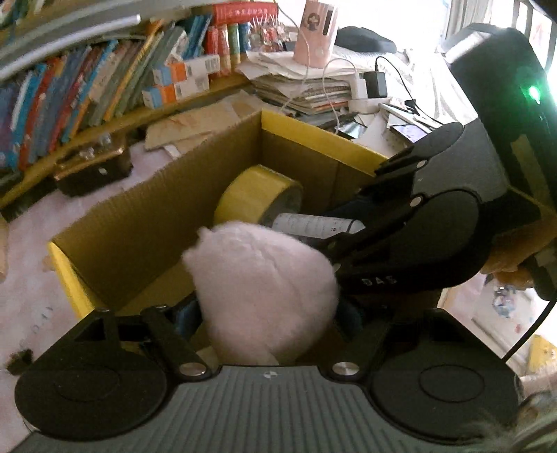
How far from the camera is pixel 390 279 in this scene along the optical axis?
10.2 cm

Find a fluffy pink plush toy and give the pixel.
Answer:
(260, 286)

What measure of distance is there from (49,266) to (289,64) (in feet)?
1.874

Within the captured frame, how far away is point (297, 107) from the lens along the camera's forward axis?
47.7 cm

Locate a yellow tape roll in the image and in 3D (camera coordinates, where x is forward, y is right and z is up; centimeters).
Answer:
[258, 195], at (21.9, -0.9, 3.1)

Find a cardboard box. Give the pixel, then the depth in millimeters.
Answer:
[122, 222], 179 millimeters

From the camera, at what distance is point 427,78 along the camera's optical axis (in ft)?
4.299

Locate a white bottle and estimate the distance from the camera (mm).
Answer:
[314, 225], 192 mm

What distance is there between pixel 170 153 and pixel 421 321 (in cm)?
42.0

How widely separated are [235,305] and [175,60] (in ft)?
1.862

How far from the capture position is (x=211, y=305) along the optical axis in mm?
111

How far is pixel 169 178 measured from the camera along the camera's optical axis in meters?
0.195

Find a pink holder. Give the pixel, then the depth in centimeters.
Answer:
[315, 32], 42.4 centimeters

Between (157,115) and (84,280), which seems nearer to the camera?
(84,280)

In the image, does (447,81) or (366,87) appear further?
(447,81)

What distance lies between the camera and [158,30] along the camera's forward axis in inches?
15.29

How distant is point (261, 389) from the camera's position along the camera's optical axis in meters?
0.054

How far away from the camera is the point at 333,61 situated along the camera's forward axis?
1.608 ft

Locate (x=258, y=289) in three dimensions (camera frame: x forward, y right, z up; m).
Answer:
(0.111, -0.004, -0.025)

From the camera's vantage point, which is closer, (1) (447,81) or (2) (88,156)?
(2) (88,156)

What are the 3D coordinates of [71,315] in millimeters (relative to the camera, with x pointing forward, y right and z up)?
(213, -216, -91)

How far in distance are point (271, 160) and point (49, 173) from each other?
1.370 ft
